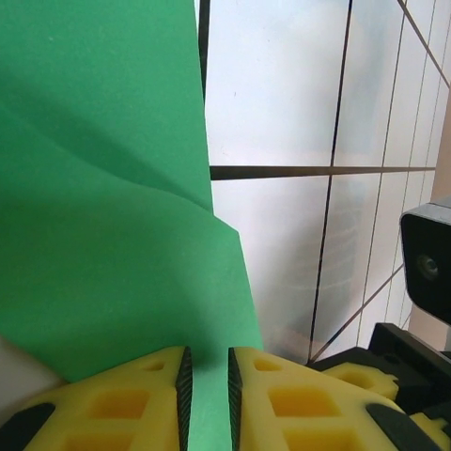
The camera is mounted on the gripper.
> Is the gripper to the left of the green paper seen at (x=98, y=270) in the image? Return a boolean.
False
